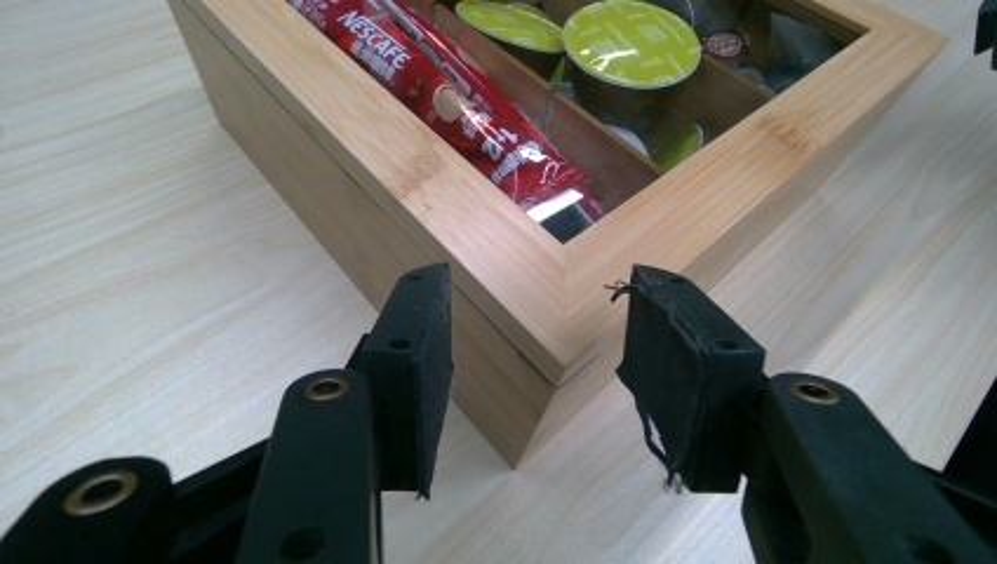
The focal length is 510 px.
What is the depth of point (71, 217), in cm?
22.2
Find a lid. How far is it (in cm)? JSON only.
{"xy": [631, 43], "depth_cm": 19.5}
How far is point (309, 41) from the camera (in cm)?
16.6
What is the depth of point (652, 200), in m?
0.139
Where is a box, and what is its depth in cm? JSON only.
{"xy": [396, 205], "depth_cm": 13.5}
